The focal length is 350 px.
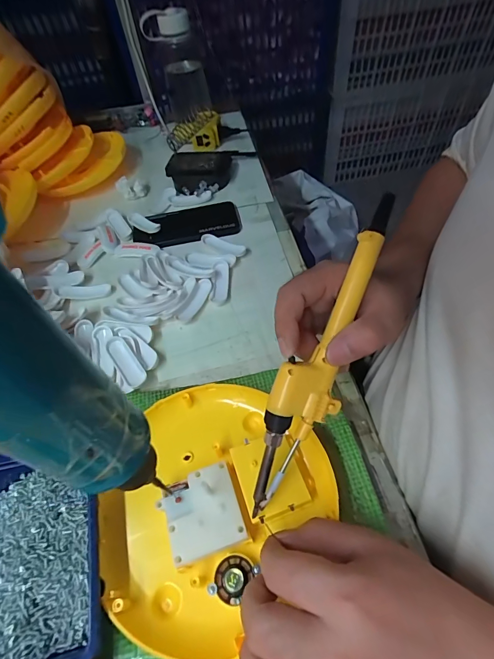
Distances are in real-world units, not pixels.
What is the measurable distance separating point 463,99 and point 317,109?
26.88 inches

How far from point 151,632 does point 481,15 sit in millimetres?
1989

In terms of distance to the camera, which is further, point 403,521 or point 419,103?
point 419,103

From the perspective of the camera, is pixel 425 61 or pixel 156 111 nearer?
pixel 156 111

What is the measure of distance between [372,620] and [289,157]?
163.0 centimetres

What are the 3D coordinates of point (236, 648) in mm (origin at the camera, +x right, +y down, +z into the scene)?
(-7, 196, 215)

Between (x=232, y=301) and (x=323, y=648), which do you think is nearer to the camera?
(x=323, y=648)

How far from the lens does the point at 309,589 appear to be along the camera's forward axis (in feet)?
0.615

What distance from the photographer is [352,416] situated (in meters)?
0.339

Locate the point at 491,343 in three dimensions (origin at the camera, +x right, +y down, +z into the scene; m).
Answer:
(0.149, 0.009, 0.214)

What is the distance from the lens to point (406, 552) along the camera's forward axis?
0.718 ft

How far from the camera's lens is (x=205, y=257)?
1.580 ft

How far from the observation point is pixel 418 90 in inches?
57.36

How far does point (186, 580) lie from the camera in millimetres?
252

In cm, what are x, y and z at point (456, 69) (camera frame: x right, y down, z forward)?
(85.8, -106.6, 143.4)

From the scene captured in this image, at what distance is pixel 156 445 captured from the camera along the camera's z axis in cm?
30.3

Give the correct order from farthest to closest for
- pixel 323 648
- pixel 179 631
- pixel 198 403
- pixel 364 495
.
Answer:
pixel 198 403
pixel 364 495
pixel 179 631
pixel 323 648

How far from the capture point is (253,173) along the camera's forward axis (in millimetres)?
618

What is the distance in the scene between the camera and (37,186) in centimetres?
56.6

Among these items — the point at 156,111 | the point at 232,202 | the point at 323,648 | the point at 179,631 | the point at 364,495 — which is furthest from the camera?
the point at 156,111

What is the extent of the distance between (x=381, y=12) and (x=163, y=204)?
1.258 meters

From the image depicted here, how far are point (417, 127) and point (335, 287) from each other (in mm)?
1750

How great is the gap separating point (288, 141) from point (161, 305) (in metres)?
1.325
